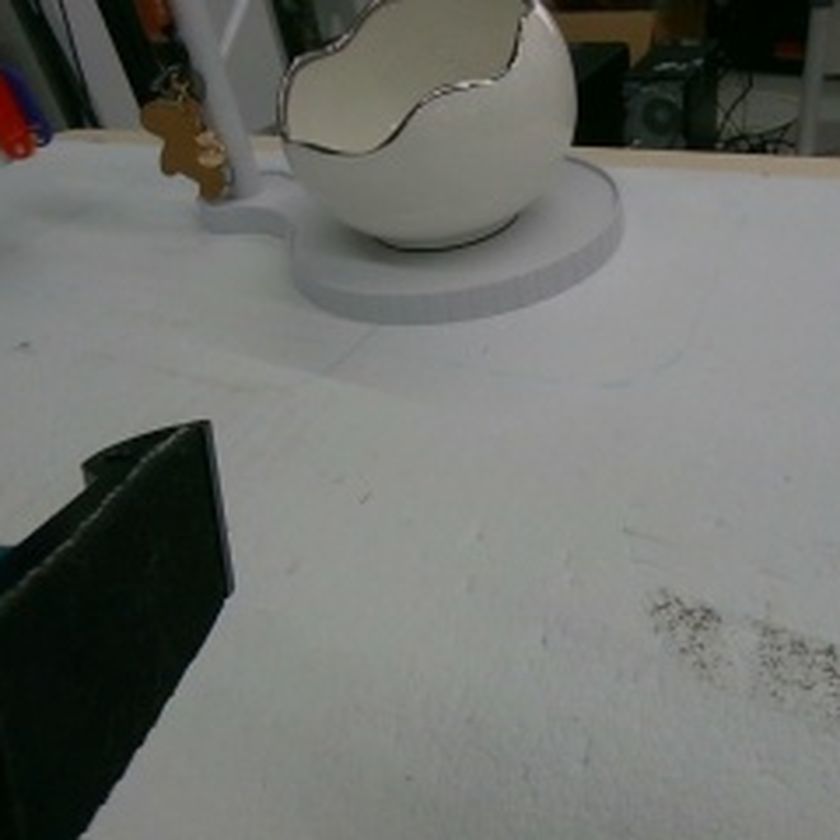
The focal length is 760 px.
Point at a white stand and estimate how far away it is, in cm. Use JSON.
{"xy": [376, 285], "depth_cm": 33.2}
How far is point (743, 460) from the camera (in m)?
0.238
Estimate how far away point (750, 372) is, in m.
0.273
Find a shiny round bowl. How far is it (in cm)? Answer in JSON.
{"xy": [428, 110], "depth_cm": 28.5}
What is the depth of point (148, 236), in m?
0.443
